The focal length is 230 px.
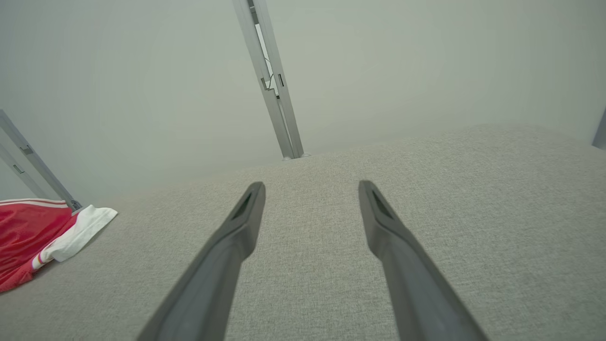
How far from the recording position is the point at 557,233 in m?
0.210

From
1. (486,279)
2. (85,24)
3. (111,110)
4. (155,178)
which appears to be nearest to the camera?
(486,279)

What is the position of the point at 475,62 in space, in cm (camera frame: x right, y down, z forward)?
(46.1, -28.9, 61.0)

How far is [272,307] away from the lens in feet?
0.702

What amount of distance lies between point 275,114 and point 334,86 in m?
0.199

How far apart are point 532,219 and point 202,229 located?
391 mm

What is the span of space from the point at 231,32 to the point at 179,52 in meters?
0.168

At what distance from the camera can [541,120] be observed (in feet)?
2.195

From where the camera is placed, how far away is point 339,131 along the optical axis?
0.743 metres

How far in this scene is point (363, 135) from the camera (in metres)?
0.742

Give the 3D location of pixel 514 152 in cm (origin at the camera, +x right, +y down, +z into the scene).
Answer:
(30.8, -2.6, 33.1)

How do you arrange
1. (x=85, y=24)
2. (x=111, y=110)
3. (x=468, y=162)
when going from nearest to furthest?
(x=468, y=162) → (x=85, y=24) → (x=111, y=110)

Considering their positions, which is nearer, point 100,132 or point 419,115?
point 419,115

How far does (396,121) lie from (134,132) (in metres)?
0.878

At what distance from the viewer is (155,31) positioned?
64.0 cm

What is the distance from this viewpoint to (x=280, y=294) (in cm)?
22.2

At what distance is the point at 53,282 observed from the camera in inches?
12.34

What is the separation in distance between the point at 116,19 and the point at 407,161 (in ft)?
2.774

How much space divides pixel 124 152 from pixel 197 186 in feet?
1.948

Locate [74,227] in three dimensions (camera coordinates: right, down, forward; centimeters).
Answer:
(-39.8, 9.9, 39.1)

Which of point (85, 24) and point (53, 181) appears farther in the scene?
point (53, 181)

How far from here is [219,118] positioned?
0.753 m

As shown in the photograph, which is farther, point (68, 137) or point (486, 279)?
point (68, 137)
